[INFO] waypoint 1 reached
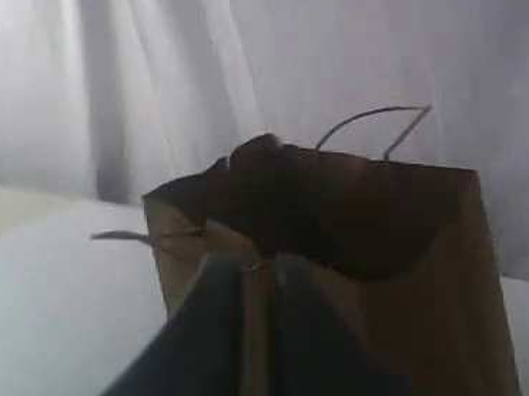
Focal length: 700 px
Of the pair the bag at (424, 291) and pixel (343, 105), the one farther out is pixel (343, 105).
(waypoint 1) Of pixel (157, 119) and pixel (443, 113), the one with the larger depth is pixel (157, 119).
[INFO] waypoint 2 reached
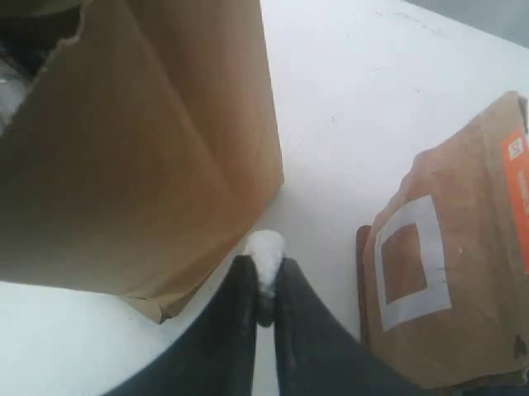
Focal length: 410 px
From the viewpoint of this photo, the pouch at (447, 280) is 7.9 in away.
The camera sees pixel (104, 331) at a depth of 11.7 in.
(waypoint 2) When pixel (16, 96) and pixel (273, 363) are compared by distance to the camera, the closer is pixel (16, 96).
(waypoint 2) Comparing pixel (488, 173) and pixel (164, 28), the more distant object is pixel (488, 173).
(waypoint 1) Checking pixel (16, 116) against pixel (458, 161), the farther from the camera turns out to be pixel (16, 116).
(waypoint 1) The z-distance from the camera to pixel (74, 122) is 58.2 in.
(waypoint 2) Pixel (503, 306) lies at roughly 6.7 in from the camera.
